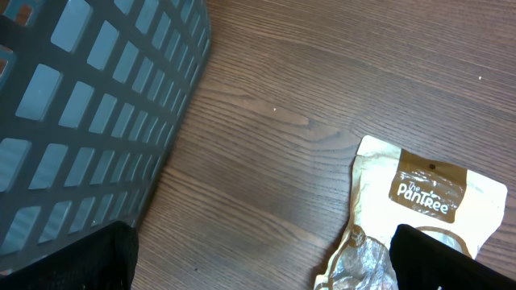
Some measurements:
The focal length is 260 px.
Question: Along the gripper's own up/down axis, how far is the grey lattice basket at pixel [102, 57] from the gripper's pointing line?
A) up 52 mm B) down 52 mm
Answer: A) up 52 mm

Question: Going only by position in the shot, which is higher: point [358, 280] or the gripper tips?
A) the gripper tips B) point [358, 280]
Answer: A) the gripper tips

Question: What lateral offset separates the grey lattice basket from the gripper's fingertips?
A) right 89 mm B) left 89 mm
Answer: B) left 89 mm

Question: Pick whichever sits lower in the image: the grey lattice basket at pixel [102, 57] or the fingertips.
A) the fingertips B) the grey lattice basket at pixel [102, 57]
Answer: A) the fingertips

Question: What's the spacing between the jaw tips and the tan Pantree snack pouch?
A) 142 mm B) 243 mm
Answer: B) 243 mm

